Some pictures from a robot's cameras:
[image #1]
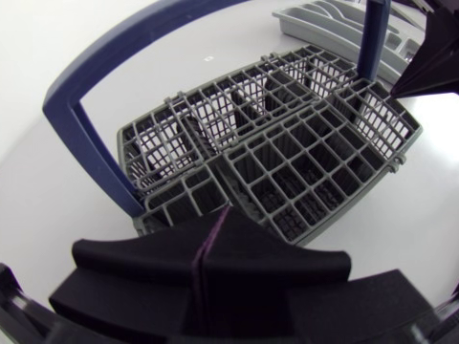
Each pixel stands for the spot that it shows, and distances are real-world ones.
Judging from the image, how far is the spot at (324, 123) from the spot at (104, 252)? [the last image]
The 3D distance between the spot at (324, 123) and the spot at (104, 252) comes to 0.165m.
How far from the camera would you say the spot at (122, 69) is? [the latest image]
From the lens, the spot at (122, 69) is about 0.450m away.
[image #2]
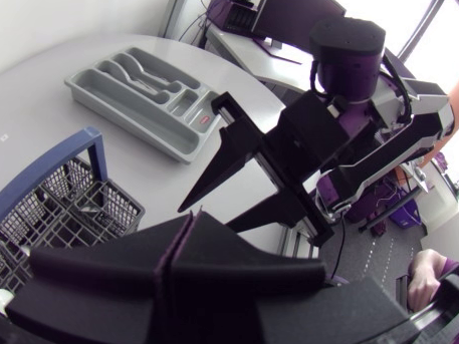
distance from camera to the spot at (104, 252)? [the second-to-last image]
From where the picture was taken, the spot at (104, 252) is about 0.037m away.
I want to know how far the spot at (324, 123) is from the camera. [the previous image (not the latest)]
The distance between the lens and the spot at (324, 123) is 0.156m.
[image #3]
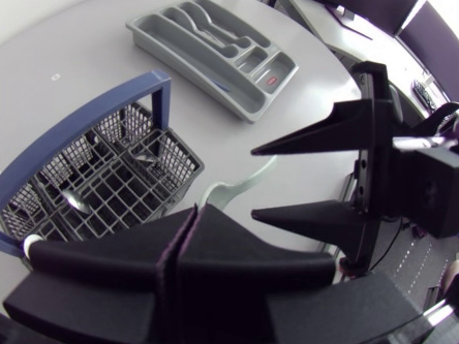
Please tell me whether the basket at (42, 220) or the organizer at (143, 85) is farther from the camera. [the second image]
Of the basket at (42, 220) and the organizer at (143, 85), the more distant from the viewpoint is the organizer.
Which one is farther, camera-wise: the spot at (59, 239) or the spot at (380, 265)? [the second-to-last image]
Of the spot at (59, 239) and the spot at (380, 265), the camera is farther from the spot at (380, 265).
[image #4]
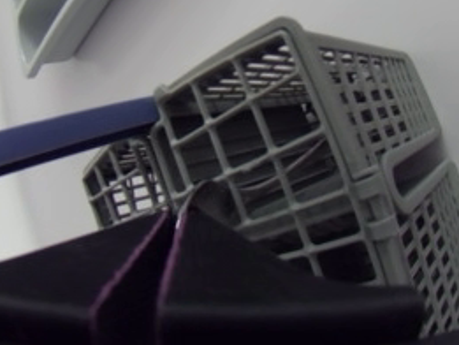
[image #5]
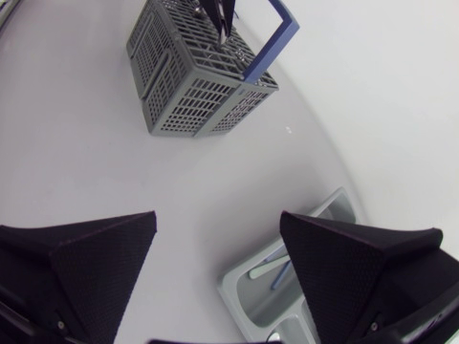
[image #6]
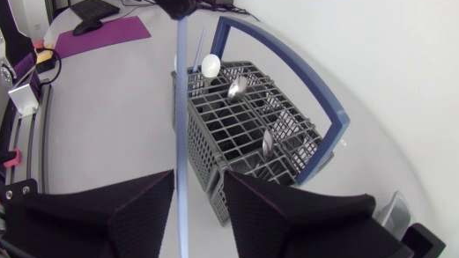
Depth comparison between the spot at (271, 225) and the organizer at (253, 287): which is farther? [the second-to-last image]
In terms of distance to the camera, between the spot at (271, 225) and the organizer at (253, 287) the larger belongs to the spot at (271, 225).
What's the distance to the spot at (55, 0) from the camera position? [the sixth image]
From where the picture was taken, the spot at (55, 0) is about 2.193m away.
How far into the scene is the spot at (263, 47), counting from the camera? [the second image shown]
Relative to the camera, the spot at (263, 47) sits at a depth of 1.241m.
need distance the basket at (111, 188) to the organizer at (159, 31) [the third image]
A string stretched from the basket at (111, 188) to the organizer at (159, 31) would measure 0.439m.
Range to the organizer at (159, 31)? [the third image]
Along the camera's viewing axis, the organizer at (159, 31) is 0.470m out.
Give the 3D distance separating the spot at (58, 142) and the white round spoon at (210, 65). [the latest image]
The straight-line distance between the spot at (58, 142) and the white round spoon at (210, 65) is 0.312m.
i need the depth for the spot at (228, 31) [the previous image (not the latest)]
From the look of it, the spot at (228, 31) is 0.193m from the camera.
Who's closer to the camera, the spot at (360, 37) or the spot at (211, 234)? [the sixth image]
Between the spot at (360, 37) and the spot at (211, 234), the one closer to the camera is the spot at (211, 234).
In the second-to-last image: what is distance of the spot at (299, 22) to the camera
The image puts the spot at (299, 22) at a depth of 0.685m.
